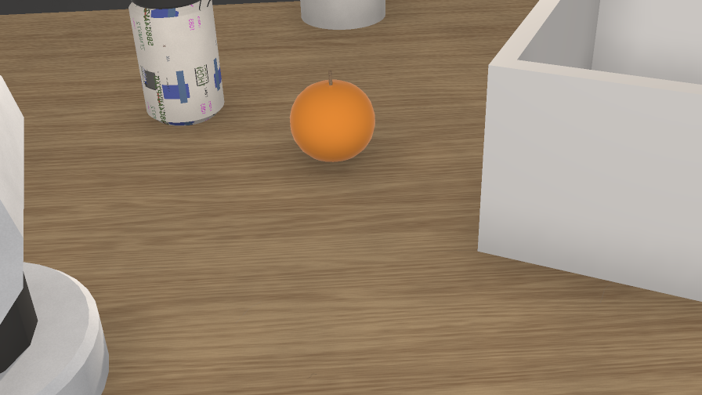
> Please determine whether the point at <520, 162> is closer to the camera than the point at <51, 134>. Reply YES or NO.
YES
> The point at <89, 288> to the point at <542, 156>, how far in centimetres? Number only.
26.8
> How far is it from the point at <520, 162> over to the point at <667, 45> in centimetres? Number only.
29.4
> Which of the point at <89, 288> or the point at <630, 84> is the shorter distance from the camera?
point at <630, 84>
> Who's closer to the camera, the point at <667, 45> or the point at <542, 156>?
point at <542, 156>
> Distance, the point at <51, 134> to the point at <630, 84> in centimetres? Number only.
44.4
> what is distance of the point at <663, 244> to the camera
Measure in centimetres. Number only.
44.7
